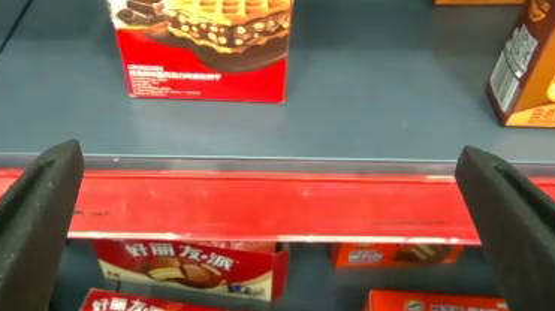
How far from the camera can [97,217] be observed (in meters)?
0.298

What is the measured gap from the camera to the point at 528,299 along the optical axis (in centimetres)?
9.5

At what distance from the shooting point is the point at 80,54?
1.158ft

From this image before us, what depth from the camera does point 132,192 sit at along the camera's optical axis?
289 millimetres

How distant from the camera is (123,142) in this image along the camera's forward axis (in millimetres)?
295

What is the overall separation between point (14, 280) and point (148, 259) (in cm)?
60.5

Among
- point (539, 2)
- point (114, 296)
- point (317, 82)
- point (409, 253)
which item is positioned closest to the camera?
point (539, 2)

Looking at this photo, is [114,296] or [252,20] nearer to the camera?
[252,20]

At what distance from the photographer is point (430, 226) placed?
1.040 ft

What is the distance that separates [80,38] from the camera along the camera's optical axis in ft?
1.201

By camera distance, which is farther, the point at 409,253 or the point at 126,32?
the point at 409,253

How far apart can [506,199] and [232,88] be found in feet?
0.794

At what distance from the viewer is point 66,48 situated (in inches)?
14.02

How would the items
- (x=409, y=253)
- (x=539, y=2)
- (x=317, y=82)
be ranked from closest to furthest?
(x=539, y=2) < (x=317, y=82) < (x=409, y=253)

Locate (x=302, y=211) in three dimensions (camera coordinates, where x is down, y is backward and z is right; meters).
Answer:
(0.035, -0.306, 0.015)

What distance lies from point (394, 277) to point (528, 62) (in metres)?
0.485

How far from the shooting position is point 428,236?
31.7 centimetres

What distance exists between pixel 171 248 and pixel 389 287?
315 mm

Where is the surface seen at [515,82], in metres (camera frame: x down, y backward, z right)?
(-0.043, -0.303, 0.140)

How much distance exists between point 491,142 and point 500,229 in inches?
8.87

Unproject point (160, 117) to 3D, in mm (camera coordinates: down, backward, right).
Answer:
(-25, -314, -76)

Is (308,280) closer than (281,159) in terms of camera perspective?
No

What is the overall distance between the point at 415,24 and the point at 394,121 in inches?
4.65
